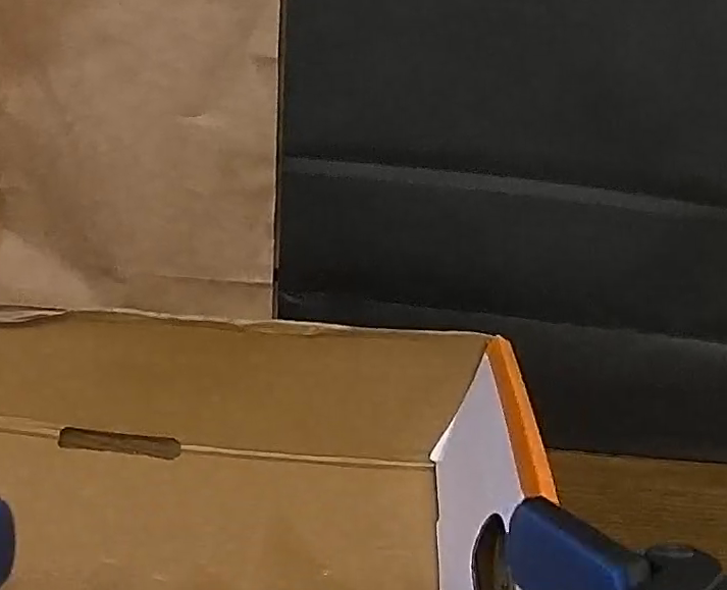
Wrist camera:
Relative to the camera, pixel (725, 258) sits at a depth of 31.5cm.
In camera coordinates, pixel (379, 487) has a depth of 32.3cm.
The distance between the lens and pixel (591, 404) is 35.0cm.
